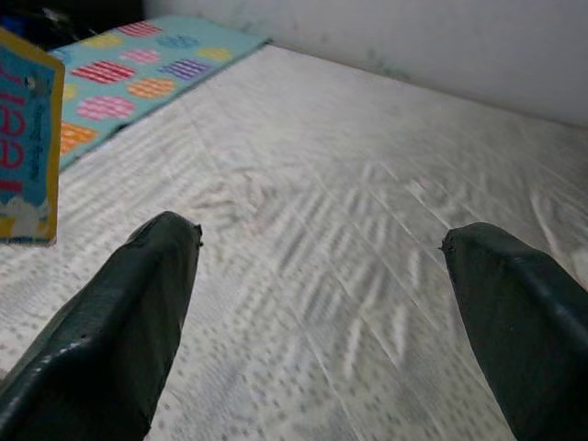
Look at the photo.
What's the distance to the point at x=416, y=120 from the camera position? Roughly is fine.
It's roughly 1076 mm from the lens.
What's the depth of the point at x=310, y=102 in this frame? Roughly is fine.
The depth is 1067 mm.
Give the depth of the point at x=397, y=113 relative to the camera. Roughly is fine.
I'd estimate 1096 mm.
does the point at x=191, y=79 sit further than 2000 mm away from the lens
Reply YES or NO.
NO
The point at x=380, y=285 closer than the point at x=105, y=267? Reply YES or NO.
NO
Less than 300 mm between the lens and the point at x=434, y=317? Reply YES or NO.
NO
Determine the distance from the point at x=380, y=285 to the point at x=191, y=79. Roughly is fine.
It comes to 808 mm.
